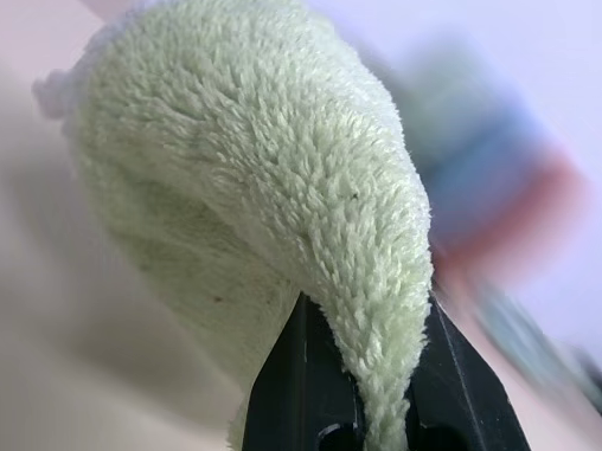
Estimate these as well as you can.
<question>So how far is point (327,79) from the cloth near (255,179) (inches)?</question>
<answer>0.9 inches</answer>
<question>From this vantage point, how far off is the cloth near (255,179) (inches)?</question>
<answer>2.8 inches</answer>
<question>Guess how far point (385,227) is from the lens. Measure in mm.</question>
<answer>65 millimeters</answer>
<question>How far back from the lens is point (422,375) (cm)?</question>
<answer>6.0 centimeters</answer>
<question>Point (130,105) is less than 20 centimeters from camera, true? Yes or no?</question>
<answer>Yes</answer>
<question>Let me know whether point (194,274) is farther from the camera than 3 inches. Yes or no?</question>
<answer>Yes</answer>
